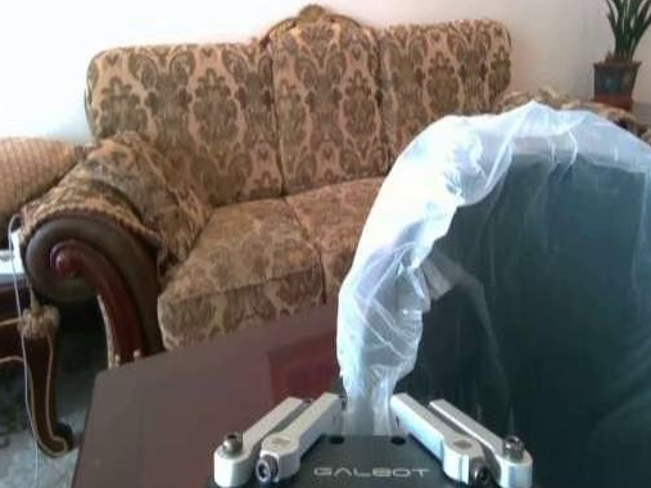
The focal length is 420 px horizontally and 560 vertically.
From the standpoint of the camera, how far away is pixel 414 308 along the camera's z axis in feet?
0.695

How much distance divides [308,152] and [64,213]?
3.291 ft

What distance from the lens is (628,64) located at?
2.469 m

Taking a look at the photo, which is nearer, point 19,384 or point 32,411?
point 32,411

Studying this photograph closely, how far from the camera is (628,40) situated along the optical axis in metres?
2.477

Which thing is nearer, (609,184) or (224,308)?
(609,184)

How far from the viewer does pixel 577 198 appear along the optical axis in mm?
269

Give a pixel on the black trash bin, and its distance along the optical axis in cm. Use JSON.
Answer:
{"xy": [563, 310], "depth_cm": 28.7}

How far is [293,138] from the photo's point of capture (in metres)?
1.880

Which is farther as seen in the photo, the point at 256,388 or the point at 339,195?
the point at 339,195

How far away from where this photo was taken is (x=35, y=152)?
159.8 cm

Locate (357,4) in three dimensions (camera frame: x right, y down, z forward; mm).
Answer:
(165, -931, 2157)

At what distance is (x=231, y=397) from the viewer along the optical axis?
0.797 meters

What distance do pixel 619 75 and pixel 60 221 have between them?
2.956 m

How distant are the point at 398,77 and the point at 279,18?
62.5 cm

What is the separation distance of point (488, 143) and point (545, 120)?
5.1cm

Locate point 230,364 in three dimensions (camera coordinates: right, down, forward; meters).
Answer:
(-0.202, 0.190, 0.887)

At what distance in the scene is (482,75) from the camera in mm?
2099
